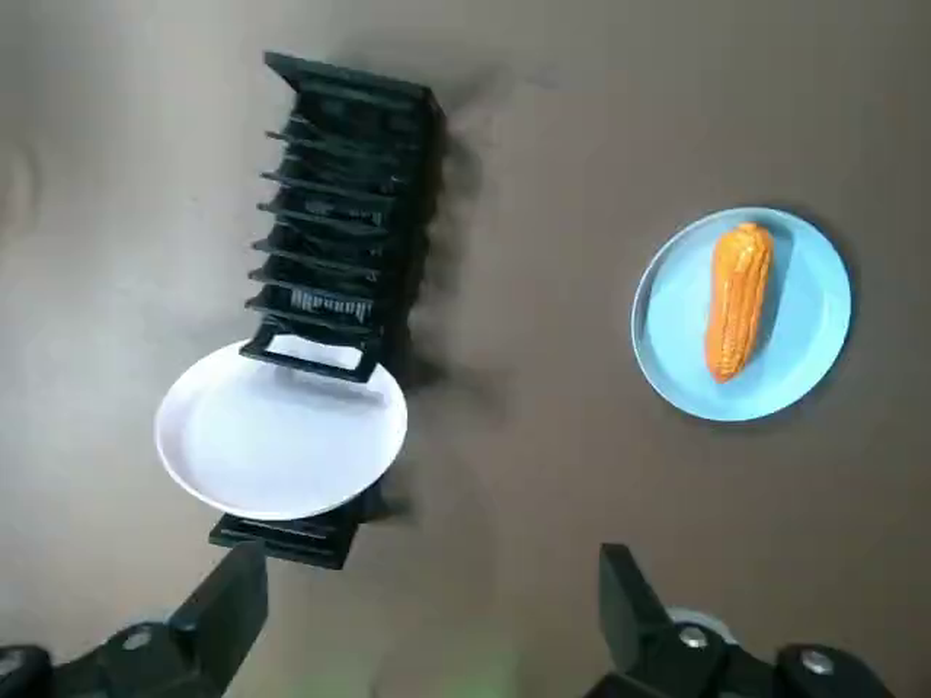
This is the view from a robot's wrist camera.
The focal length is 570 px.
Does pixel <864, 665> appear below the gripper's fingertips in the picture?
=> Yes
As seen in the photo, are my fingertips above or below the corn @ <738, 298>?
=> Below
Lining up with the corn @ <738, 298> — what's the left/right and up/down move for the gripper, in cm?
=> Right: 22.6 centimeters, then up: 6.2 centimeters
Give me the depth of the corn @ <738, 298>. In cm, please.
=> ~45.3 centimeters
